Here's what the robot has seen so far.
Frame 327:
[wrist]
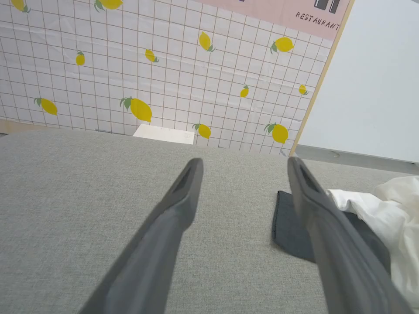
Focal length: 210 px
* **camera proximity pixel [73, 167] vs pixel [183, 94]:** pixel [73, 167]
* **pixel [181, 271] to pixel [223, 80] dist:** 749 millimeters
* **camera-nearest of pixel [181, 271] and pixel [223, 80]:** pixel [181, 271]
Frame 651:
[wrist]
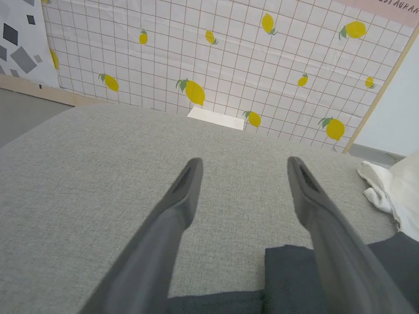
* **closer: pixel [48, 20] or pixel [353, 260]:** pixel [353, 260]
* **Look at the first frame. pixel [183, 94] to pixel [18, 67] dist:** 590 millimeters
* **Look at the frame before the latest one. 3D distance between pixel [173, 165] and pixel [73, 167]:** 135 millimeters
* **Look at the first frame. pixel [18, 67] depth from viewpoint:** 809 millimeters
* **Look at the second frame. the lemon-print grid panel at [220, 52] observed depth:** 764 millimeters
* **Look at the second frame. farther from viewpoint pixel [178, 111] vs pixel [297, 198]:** pixel [178, 111]
